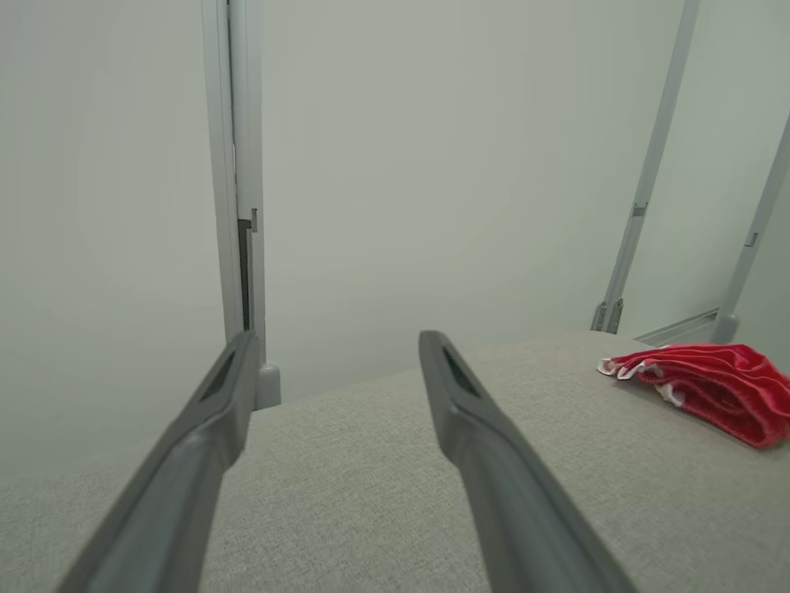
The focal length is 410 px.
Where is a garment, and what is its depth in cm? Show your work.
Pixel: (722, 392)
Opposite edges: (712, 424), (750, 347)
Size in pixels = √((750 − 712)² + (424 − 347)²) = 86 px
Physical size ≈ 7.6 cm
Depth = focal length × physical size / size in pixels = 410 × 7.6 / 86 = 36.2 cm
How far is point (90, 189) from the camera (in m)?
0.491
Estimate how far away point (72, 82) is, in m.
0.446
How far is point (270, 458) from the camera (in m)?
0.310
